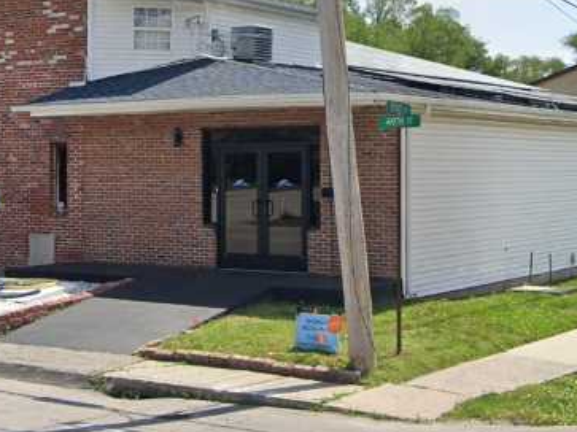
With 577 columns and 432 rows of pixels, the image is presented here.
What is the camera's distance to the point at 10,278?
1891 cm

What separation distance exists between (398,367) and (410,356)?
593 millimetres

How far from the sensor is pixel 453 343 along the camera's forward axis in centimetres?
1464

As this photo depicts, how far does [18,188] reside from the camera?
22.8 metres

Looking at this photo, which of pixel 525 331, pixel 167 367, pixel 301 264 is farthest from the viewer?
pixel 301 264

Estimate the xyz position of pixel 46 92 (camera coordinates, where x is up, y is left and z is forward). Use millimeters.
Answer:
(2419, 4733, 22518)

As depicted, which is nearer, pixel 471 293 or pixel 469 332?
pixel 469 332

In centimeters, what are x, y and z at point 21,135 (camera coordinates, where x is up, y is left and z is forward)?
(159, 529, 2274)

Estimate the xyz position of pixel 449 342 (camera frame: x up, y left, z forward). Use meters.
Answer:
(-1.58, -2.00, 14.70)

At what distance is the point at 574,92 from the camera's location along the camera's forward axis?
60.0 m

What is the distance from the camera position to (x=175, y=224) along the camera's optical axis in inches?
775

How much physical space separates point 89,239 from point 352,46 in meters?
12.4

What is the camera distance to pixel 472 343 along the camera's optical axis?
581 inches

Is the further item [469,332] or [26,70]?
[26,70]

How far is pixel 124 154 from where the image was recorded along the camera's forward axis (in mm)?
20168

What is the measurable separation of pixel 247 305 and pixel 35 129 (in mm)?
7938

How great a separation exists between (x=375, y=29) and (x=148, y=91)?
6003 centimetres

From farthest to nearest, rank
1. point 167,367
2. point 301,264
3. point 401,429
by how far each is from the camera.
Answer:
point 301,264
point 167,367
point 401,429

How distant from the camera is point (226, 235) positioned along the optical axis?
19.4 metres

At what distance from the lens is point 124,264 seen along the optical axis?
66.1 feet

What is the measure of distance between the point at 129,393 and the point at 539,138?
11730 mm

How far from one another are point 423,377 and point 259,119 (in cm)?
708

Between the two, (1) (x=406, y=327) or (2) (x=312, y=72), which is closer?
(1) (x=406, y=327)
